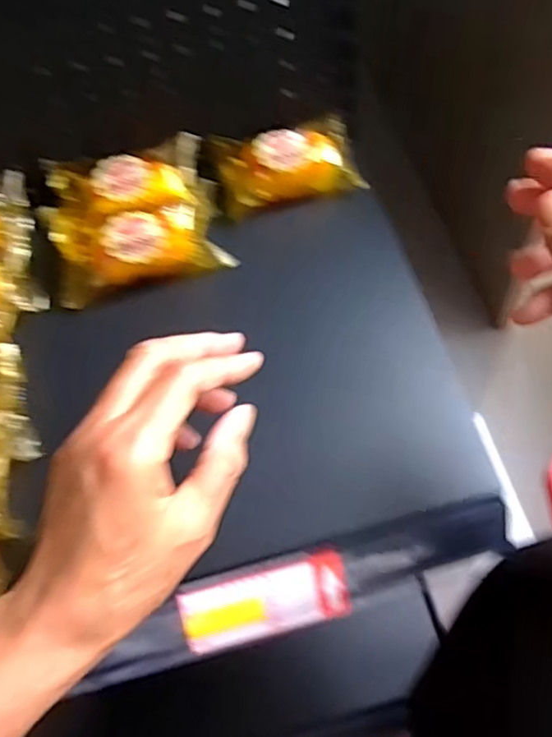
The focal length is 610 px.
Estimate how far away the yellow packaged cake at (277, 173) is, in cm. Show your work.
Endpoints: (217, 179), (349, 147)
Actual size ≈ 11.2 cm
Size in pixels = √((349 − 217)² + (179 − 147)²) = 136 px
Distance = focal length × actual size ÷ size in pixels = 610 × 11.2 ÷ 136 = 50.2 cm
